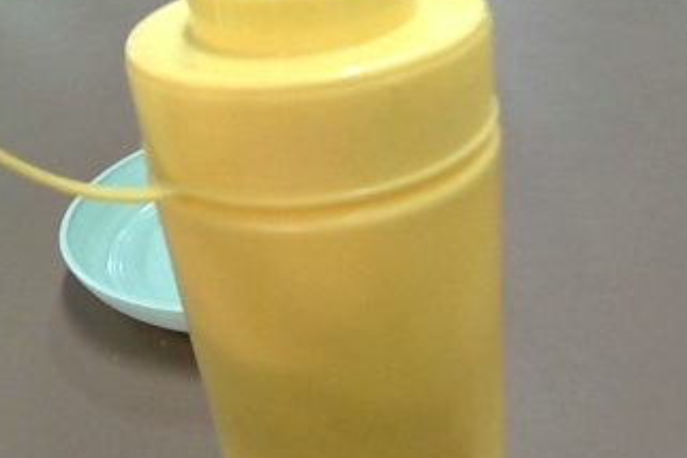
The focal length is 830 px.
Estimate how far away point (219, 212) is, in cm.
12.6
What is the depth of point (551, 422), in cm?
27.7
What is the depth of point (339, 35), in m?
0.121
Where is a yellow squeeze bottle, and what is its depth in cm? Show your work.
Pixel: (328, 319)
Edge pixels: (169, 249), (499, 219)
Span in the image = √((499 − 169)² + (249 − 219)²) = 331 px
True span ≈ 5.7 cm
Depth = focal length × true span / span in the image = 830 × 5.7 / 331 = 14.3 cm
